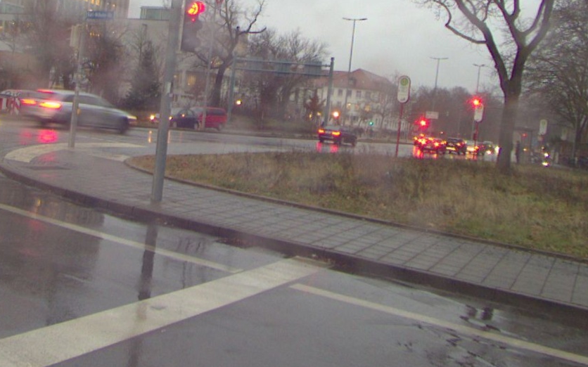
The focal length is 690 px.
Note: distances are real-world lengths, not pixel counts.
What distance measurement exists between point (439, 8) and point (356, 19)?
4841 cm

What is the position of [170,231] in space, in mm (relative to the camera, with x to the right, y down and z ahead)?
(-1680, 625, 9335)

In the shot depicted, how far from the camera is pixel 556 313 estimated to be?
313 inches

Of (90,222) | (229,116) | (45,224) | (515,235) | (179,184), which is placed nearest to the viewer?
(45,224)

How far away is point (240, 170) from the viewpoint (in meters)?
15.1

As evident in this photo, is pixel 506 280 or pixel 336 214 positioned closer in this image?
pixel 506 280

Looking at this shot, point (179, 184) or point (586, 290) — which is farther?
point (179, 184)

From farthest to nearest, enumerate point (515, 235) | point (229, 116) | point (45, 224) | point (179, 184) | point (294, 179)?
point (229, 116) → point (294, 179) → point (179, 184) → point (515, 235) → point (45, 224)

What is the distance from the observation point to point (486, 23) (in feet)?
85.9

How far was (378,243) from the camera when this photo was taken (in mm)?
9934

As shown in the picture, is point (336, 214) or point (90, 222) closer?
point (90, 222)

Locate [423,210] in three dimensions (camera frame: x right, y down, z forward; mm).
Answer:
(2233, 442, 12953)

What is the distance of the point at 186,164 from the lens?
16.1 m

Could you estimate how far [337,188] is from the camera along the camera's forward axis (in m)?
14.1

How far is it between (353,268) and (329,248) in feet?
1.48

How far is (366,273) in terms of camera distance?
8664mm

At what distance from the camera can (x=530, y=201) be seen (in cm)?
1564

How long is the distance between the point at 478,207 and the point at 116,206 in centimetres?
663

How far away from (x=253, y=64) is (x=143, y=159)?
57.4 m

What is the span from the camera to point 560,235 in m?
11.8

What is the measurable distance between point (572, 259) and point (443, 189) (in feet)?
15.7

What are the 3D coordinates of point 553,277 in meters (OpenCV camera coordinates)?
(3.15, 1.08, 9.31)

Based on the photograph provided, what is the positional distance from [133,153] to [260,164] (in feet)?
11.0
